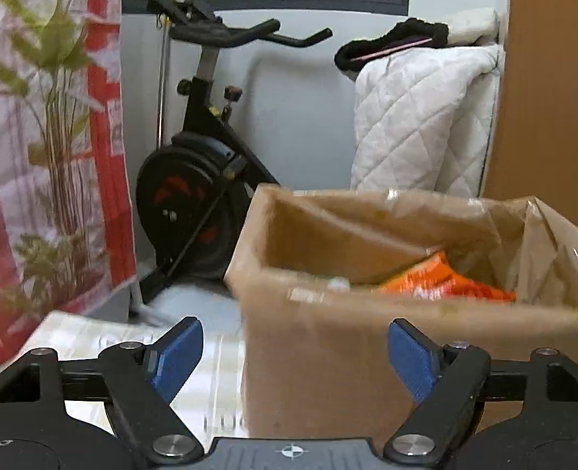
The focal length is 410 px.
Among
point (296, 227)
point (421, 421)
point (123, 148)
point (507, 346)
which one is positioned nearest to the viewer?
point (421, 421)

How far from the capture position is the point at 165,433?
63 mm

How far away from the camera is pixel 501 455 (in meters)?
0.05

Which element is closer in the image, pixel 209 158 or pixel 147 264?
pixel 209 158

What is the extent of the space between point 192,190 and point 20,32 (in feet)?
2.44

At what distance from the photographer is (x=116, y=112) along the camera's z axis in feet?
3.20

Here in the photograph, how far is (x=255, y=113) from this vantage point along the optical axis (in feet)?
4.82

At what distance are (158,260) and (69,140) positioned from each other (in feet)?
2.27

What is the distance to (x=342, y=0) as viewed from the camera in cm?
126.5

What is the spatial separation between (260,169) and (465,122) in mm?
631

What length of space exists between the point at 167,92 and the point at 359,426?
1551mm

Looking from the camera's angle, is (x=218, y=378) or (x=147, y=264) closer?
(x=218, y=378)

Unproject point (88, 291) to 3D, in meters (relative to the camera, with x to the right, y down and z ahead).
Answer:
(-0.551, 0.156, 1.016)

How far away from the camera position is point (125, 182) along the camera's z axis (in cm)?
107.4

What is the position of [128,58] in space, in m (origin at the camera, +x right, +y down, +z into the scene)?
(-0.612, -0.663, 1.352)

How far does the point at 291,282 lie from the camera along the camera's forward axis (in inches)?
8.80

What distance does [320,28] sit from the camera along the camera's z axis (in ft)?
4.04

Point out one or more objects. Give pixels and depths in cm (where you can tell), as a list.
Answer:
- white quilted blanket (422,123): 76.5 cm
- brown paper bag (356,340): 22.3 cm
- exercise bike (204,188): 126.0 cm
- pale checked cloth (95,340)
